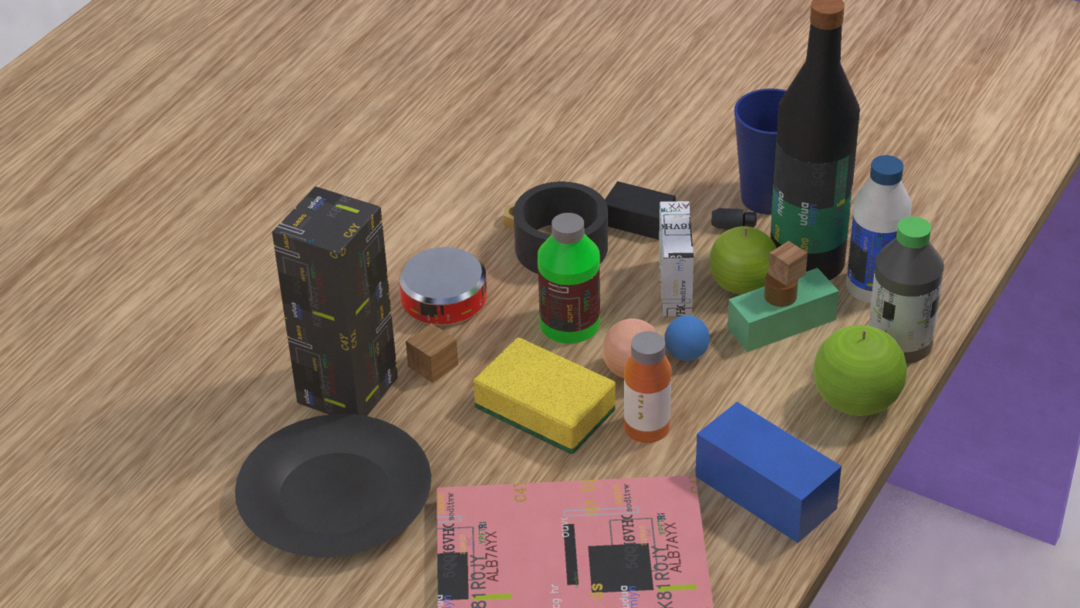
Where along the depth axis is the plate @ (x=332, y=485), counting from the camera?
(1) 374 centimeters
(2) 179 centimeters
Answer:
(2) 179 centimeters
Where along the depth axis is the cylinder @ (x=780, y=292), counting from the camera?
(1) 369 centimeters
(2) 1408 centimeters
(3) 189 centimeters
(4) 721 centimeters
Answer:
(3) 189 centimeters
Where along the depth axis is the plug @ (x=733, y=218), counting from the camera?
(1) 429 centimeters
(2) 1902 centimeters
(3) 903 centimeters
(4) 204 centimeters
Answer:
(4) 204 centimeters
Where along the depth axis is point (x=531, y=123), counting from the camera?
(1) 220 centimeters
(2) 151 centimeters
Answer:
(1) 220 centimeters
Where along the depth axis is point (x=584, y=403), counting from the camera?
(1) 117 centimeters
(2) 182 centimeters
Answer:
(2) 182 centimeters
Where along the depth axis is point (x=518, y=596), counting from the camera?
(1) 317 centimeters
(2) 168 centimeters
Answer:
(2) 168 centimeters
